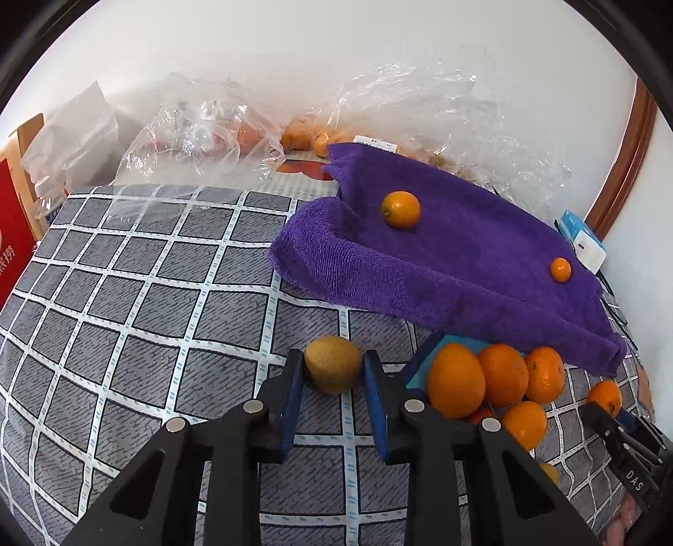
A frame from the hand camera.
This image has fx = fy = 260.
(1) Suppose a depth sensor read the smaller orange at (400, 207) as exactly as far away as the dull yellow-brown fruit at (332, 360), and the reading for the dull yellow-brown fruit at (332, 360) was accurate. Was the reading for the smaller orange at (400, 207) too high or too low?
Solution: too low
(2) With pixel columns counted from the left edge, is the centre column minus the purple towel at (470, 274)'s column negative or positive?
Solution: negative
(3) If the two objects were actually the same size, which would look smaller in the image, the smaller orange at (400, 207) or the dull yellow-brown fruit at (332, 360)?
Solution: the smaller orange
